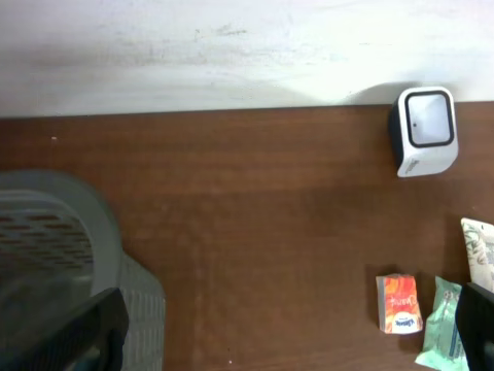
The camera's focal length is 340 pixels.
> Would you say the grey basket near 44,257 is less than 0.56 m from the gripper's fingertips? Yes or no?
yes
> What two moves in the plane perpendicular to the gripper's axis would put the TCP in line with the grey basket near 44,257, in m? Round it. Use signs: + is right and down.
(-0.30, 0.18)
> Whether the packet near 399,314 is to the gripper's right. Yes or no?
yes
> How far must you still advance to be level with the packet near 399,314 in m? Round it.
0.26
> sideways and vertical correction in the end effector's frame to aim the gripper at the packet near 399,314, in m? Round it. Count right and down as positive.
(0.15, 0.29)
